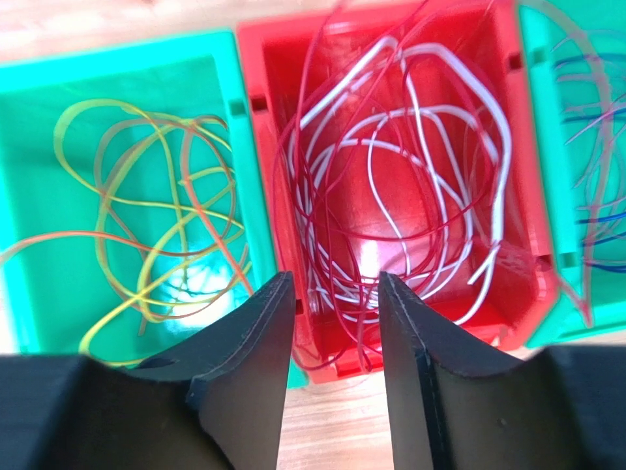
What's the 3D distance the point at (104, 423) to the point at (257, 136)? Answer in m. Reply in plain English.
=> Straight line: 0.155 m.
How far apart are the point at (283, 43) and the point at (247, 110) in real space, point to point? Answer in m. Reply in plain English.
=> About 0.033 m, straight-line.
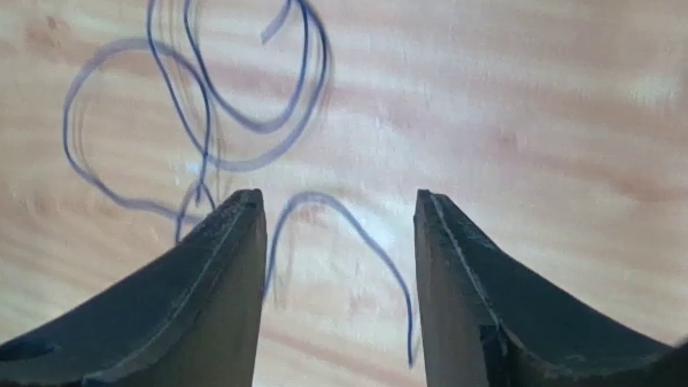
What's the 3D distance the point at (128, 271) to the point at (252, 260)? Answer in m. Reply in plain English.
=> Straight line: 0.345 m.
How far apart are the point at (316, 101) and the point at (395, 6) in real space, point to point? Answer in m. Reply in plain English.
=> About 0.064 m, straight-line.
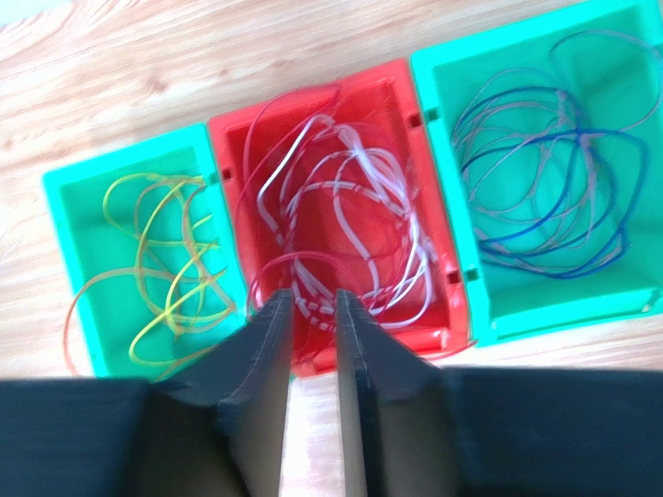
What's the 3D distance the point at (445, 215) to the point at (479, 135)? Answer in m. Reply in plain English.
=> Straight line: 0.095 m.
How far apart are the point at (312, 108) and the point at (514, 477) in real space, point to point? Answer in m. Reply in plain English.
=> About 0.246 m, straight-line.
